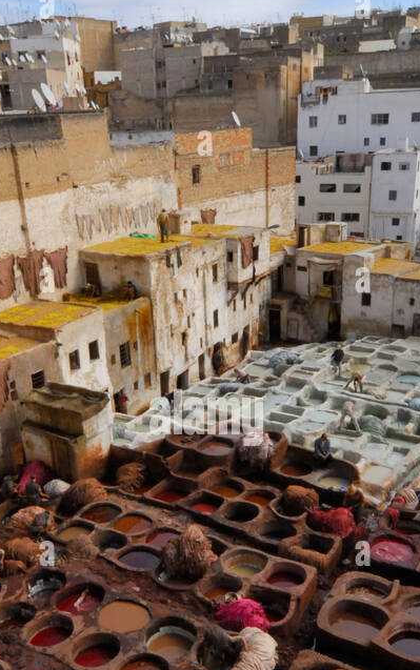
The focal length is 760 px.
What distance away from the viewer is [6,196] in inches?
1021

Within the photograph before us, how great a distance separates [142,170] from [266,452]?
1516 centimetres

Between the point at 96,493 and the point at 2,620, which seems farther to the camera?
the point at 96,493

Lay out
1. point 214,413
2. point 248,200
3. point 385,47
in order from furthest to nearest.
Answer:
point 385,47 → point 248,200 → point 214,413

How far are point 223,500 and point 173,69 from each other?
48.0 m

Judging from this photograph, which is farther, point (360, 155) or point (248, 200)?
point (360, 155)

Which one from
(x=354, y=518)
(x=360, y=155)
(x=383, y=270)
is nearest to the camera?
(x=354, y=518)

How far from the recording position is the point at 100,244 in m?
30.2

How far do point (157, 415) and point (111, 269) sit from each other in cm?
620

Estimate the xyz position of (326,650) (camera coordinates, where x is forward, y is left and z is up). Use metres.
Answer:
(15.87, -2.58, -6.89)

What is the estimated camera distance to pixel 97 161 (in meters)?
30.1

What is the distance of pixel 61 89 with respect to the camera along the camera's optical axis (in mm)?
47558

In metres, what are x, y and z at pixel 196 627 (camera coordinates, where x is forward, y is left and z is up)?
(15.75, 0.29, -6.31)

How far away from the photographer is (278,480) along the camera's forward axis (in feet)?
73.2

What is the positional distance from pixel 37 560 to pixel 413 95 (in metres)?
45.6

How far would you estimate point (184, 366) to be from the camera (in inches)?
1231

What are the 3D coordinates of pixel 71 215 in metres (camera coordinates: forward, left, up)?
(28.81, 5.03, 4.21)

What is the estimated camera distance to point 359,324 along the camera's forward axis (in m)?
35.9

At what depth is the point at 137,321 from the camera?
27425mm

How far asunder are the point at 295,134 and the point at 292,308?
79.1 feet

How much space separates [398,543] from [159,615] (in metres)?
6.76

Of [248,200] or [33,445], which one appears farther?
[248,200]

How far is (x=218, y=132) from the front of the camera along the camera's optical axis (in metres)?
39.6
